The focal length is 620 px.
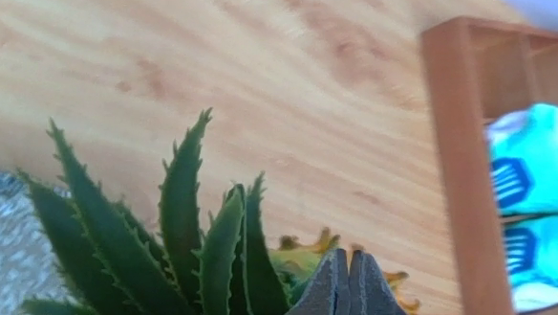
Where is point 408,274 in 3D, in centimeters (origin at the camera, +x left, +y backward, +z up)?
(-10.3, -47.8, -9.2)

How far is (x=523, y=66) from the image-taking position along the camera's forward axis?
1.824 feet

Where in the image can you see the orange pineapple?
(163, 257)

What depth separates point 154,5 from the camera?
0.408m

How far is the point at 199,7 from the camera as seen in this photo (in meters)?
0.427

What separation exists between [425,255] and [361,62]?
0.542 feet

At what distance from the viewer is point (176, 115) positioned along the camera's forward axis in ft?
1.314

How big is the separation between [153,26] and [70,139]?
92 millimetres

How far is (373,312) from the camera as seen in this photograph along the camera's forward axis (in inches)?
3.96

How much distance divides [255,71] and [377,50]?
0.408 ft

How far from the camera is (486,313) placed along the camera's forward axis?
492 mm

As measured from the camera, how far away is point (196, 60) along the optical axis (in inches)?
16.40

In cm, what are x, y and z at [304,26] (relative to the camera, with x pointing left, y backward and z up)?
(-2.0, -47.4, 9.8)

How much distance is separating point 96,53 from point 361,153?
0.207 m

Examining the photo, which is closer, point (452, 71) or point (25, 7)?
point (25, 7)

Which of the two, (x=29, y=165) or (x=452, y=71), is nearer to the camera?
(x=29, y=165)

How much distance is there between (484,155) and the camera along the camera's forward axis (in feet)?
1.607
